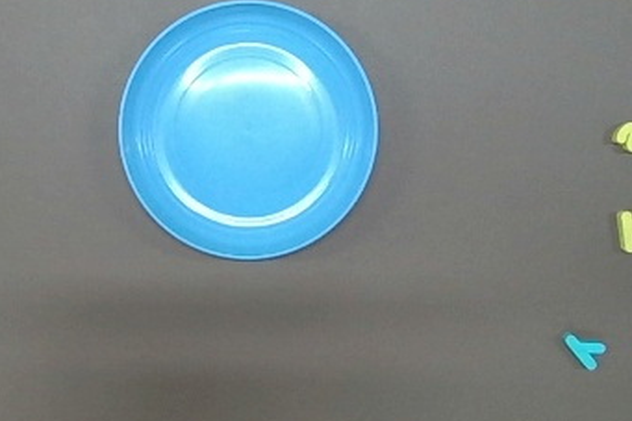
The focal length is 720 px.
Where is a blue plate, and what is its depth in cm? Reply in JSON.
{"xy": [247, 119], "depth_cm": 56.2}
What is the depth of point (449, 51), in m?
0.563
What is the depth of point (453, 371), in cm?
58.2
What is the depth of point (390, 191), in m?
0.573
